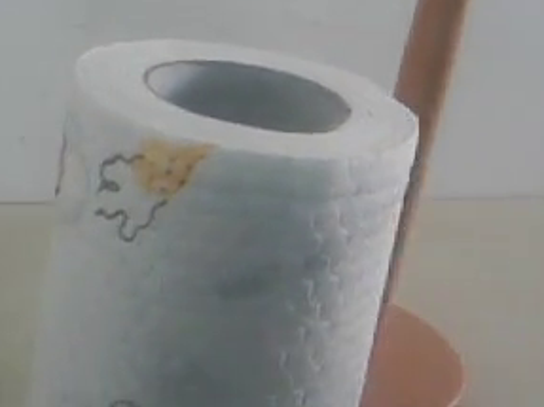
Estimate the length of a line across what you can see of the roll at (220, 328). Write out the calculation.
Real size ≈ 7.4 cm
Edges: (43, 308), (369, 346)
Size in the image = sqrt((369 - 43)^2 + (346 - 308)^2) = 328 px
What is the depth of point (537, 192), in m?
0.84
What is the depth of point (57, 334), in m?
0.21
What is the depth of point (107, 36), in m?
0.64
